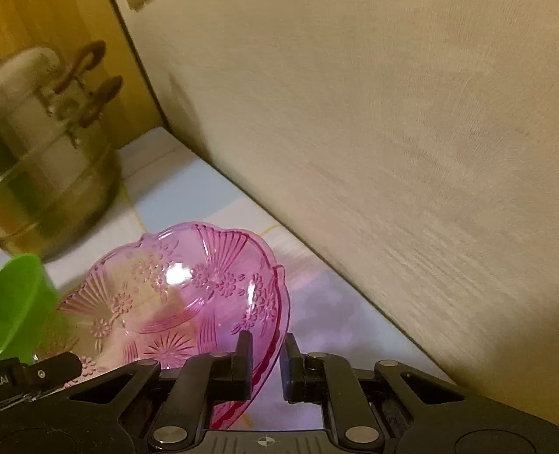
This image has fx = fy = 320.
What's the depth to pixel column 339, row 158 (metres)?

Looks like 0.187 metres.

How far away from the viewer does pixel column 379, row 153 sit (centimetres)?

About 15.1 centimetres from the camera.

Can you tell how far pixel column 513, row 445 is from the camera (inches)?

It's about 1.6 inches away.

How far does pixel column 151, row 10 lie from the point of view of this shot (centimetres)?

32.3 centimetres.

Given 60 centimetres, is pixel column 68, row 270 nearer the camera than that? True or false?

True.

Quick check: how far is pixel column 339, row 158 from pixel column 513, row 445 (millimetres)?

167 millimetres

